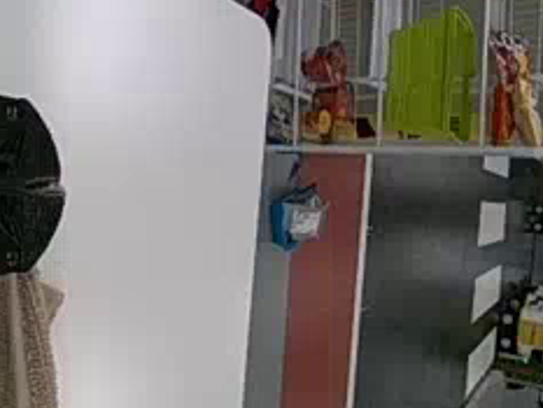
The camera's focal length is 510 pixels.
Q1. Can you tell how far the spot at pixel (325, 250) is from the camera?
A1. 2.88m.

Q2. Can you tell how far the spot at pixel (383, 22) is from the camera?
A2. 1.86m.

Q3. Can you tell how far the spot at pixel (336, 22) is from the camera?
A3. 2.28m.

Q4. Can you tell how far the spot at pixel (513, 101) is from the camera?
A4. 1.32m.

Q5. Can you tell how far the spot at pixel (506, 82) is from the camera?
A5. 1.32m.

